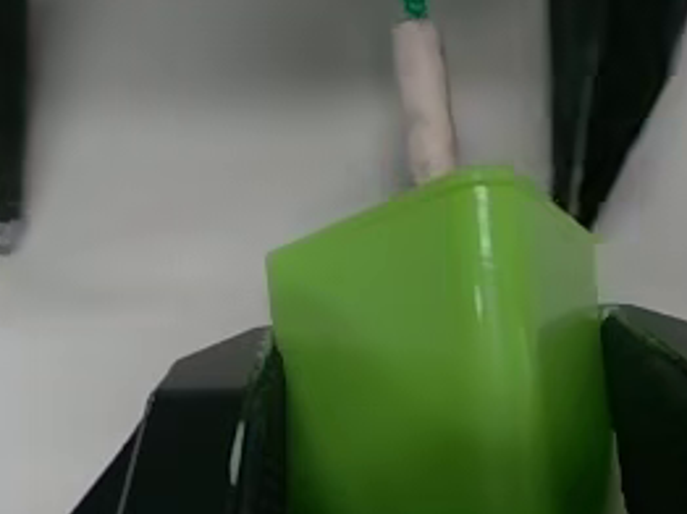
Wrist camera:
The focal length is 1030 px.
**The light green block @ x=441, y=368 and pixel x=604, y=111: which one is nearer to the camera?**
light green block @ x=441, y=368

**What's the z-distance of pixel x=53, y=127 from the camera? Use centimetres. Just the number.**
11.7

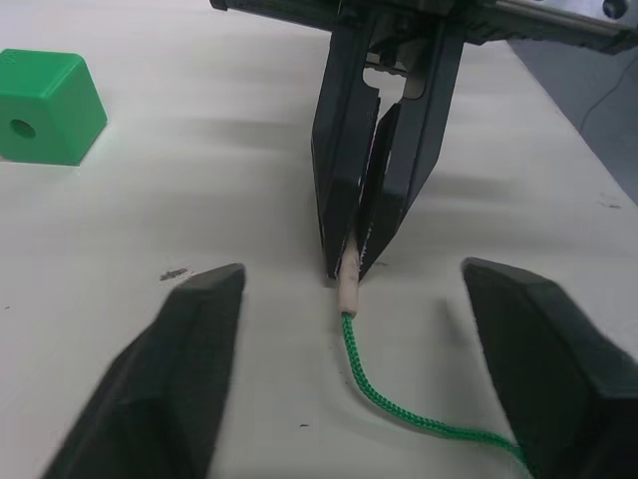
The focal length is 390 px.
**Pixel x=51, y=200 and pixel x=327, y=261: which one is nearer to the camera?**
pixel x=327, y=261

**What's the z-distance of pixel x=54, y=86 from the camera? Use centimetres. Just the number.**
13.1

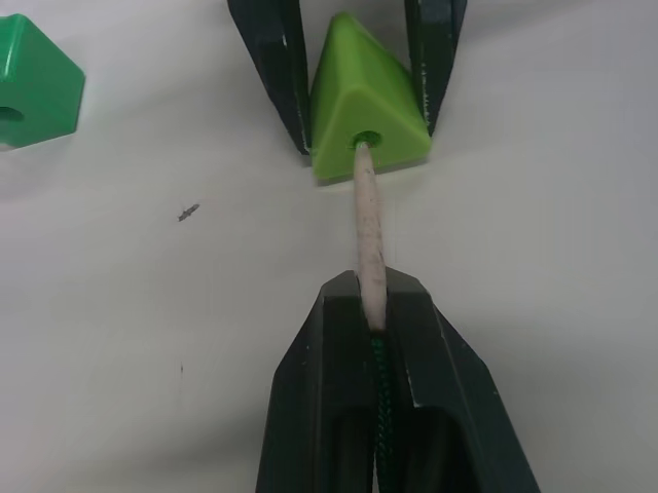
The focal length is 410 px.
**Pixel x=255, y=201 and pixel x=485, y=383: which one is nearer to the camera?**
pixel x=485, y=383

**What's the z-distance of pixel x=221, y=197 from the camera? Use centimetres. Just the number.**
12.5

